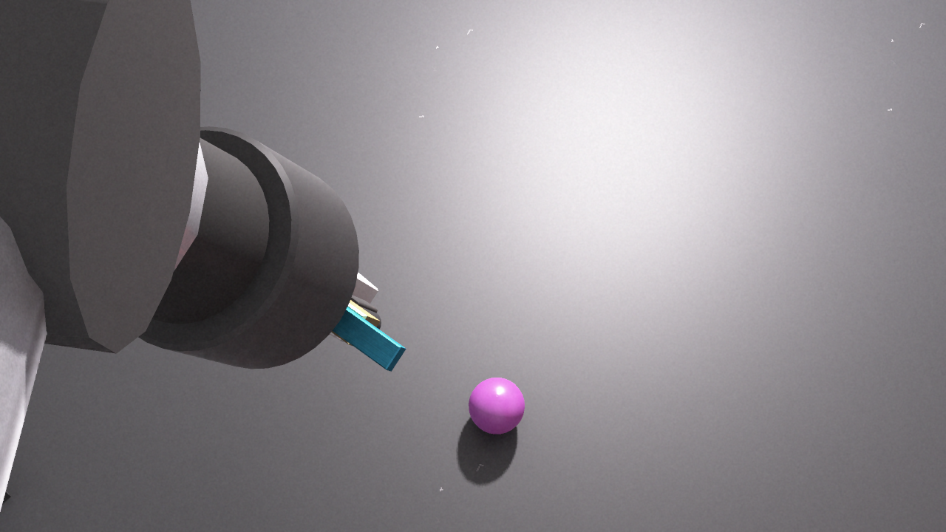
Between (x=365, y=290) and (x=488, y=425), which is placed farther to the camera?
(x=488, y=425)

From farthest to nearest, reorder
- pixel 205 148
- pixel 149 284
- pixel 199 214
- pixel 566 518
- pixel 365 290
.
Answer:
pixel 566 518
pixel 365 290
pixel 205 148
pixel 199 214
pixel 149 284

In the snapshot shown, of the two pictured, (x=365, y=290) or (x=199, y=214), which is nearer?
(x=199, y=214)

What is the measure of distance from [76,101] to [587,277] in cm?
45.8

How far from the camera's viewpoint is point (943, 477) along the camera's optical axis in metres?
0.67

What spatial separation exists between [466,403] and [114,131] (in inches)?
15.57

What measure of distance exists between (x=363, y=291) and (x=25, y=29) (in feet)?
0.89

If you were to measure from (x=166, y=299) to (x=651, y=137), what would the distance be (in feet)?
1.33

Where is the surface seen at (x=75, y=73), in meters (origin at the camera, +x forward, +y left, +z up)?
(0.289, 0.086, 0.042)

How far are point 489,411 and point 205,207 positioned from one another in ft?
0.92

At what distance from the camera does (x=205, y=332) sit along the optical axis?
1.473 ft

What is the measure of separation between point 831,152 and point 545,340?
203 mm

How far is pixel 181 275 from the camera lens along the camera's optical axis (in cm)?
40.9

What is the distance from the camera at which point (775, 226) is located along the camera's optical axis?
73.4 centimetres

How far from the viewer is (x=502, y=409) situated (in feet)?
2.15

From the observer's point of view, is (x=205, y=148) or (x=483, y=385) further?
(x=483, y=385)

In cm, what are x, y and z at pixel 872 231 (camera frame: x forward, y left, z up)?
(73.3, -22.0, 1.9)

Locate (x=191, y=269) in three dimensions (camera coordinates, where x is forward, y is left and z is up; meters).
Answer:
(0.411, 0.087, -0.001)

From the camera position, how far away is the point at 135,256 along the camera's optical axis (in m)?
0.34

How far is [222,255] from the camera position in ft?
1.38

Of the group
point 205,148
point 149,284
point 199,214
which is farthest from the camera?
point 205,148

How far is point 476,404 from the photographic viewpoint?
2.168 feet

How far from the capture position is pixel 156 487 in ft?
2.18
